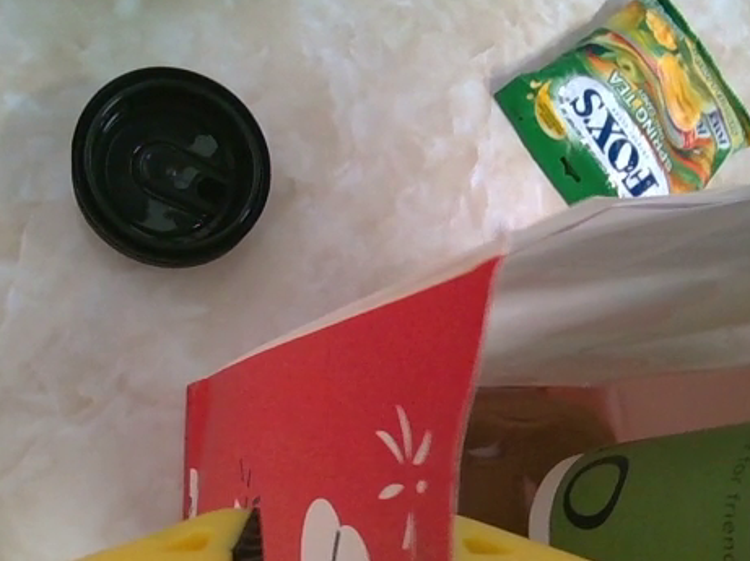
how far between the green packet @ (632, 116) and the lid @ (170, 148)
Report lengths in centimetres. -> ~28 centimetres
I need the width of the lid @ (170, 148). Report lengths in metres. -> ~0.09 metres
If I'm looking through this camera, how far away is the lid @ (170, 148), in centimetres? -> ~31 centimetres
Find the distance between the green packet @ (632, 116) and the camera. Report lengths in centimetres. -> ~39 centimetres
